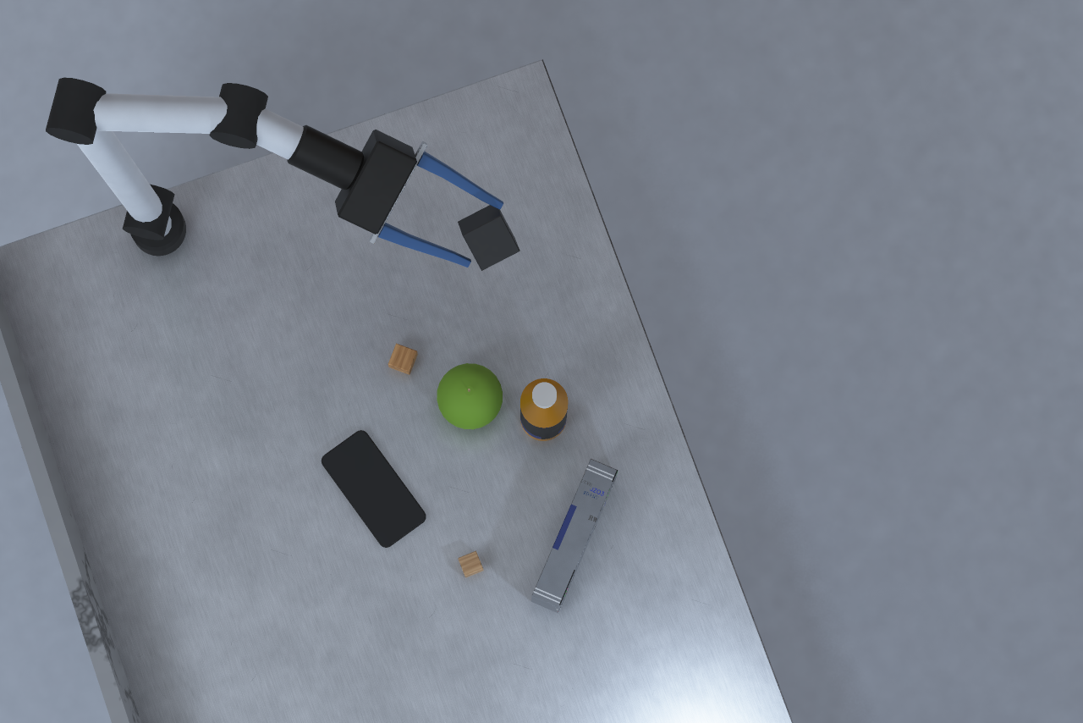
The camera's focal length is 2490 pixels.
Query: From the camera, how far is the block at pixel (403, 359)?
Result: 317 centimeters
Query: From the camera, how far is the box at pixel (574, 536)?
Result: 307 centimeters
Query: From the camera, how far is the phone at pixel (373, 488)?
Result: 316 centimeters
